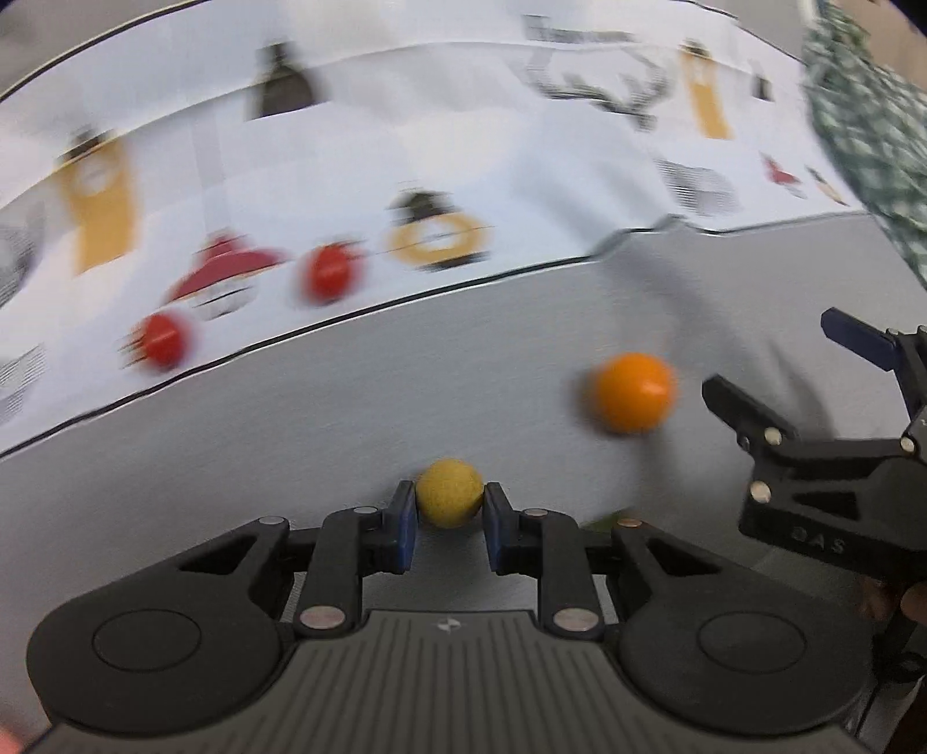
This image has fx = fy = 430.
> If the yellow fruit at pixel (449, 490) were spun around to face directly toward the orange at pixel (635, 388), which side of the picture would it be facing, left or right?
right
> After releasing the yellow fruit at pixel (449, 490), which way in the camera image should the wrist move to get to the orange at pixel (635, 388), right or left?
right
